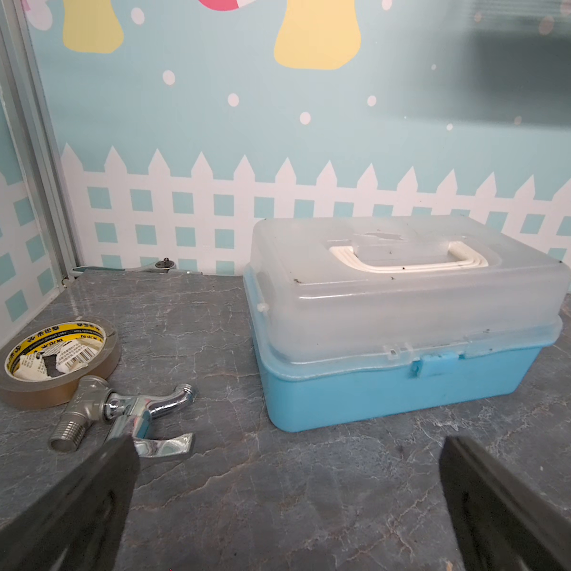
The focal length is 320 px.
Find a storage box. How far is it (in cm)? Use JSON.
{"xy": [403, 312], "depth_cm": 23.0}
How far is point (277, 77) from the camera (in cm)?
40.3
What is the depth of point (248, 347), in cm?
34.5
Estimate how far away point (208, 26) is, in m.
0.378
